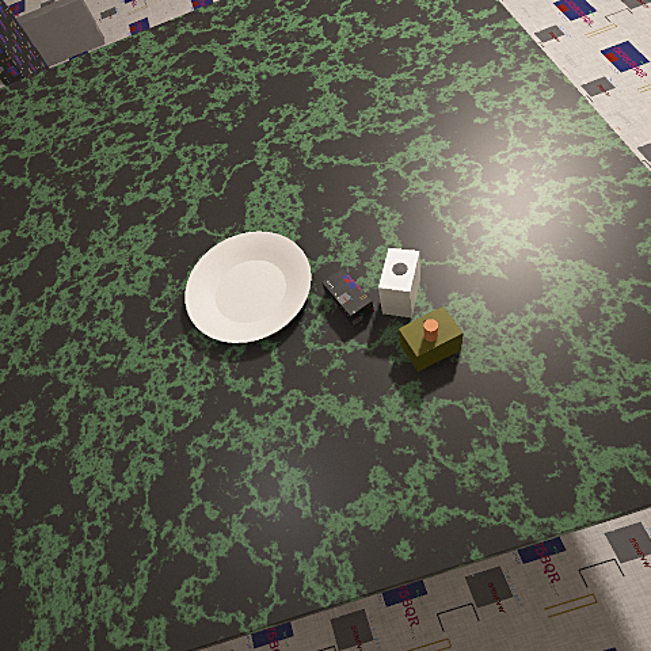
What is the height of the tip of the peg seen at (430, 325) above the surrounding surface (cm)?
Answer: 3
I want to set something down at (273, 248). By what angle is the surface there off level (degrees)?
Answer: 26
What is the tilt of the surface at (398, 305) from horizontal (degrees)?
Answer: 90
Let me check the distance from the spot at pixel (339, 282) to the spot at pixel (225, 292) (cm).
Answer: 21
